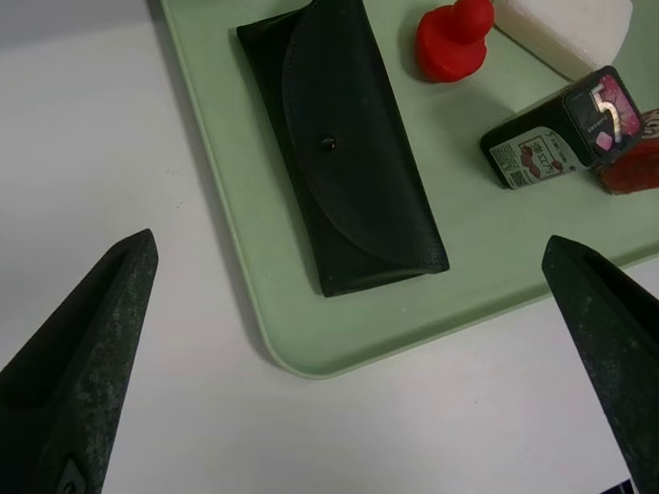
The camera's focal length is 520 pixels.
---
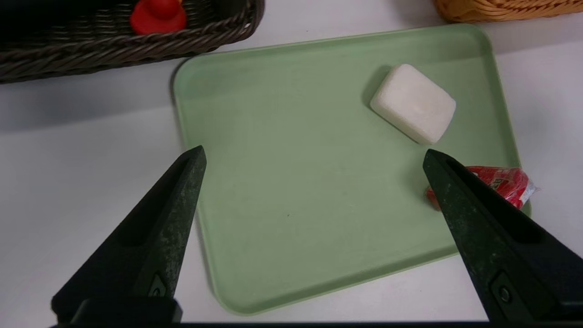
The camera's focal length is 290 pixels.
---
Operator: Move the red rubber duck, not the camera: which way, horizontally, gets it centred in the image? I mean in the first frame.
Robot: Left.
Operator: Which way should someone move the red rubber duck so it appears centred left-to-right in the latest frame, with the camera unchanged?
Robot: Right.
